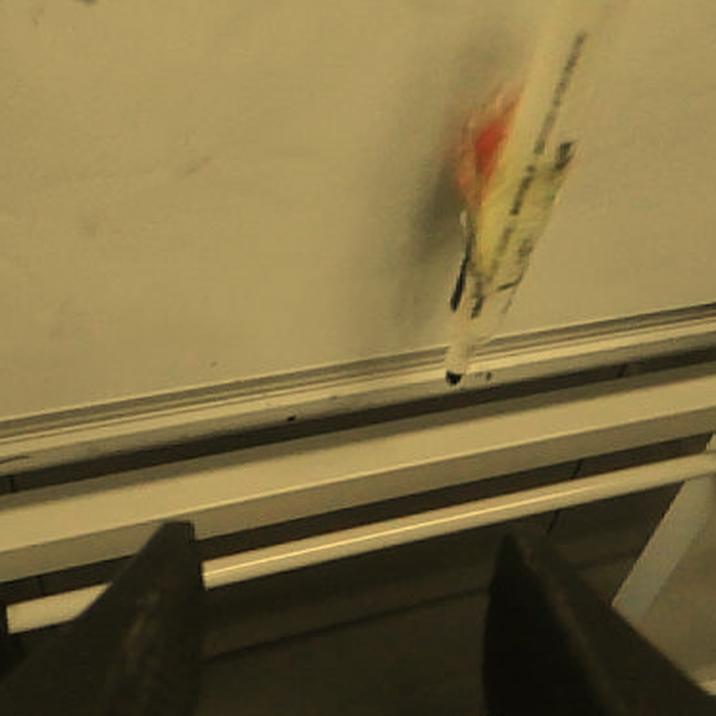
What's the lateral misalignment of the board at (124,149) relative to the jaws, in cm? left by 4.8
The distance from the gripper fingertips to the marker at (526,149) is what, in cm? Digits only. 12.1
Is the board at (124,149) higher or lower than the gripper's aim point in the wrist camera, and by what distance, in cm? up by 3.5
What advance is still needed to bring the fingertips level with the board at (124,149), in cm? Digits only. 10.9
